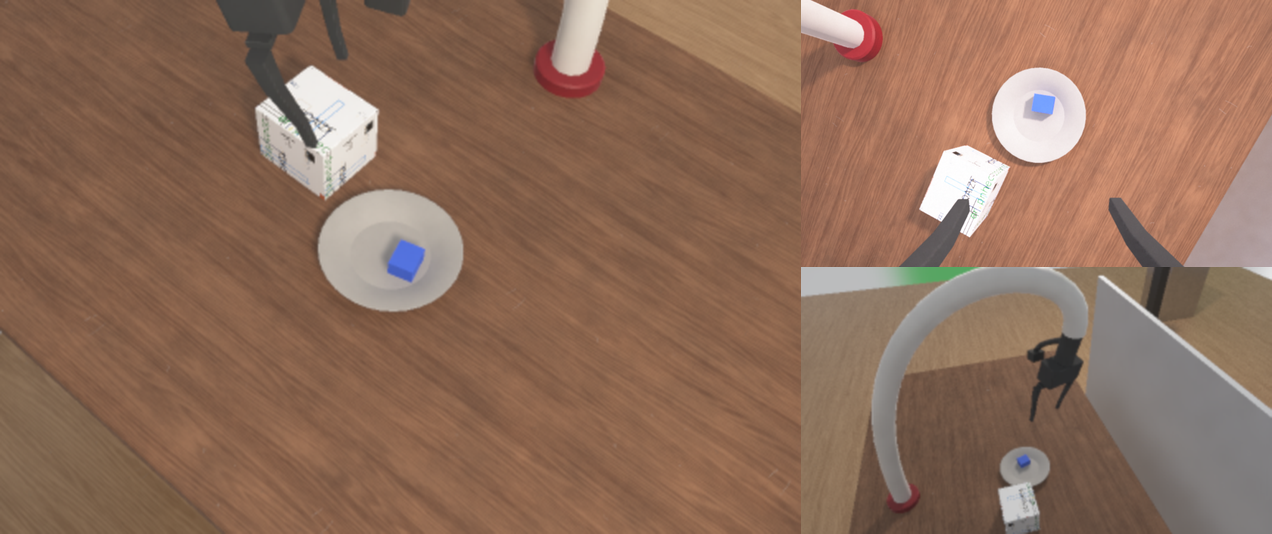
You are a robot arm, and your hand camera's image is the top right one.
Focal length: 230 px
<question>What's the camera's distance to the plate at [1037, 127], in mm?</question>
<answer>395mm.</answer>
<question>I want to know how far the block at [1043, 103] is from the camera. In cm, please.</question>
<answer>37.1cm.</answer>
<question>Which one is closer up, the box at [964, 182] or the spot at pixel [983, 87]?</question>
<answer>The box at [964, 182].</answer>
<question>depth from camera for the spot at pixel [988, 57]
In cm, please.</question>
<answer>40.3cm.</answer>
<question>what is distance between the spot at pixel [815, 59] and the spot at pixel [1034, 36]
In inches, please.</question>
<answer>17.2in.</answer>
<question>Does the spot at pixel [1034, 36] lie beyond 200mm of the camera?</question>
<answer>Yep.</answer>
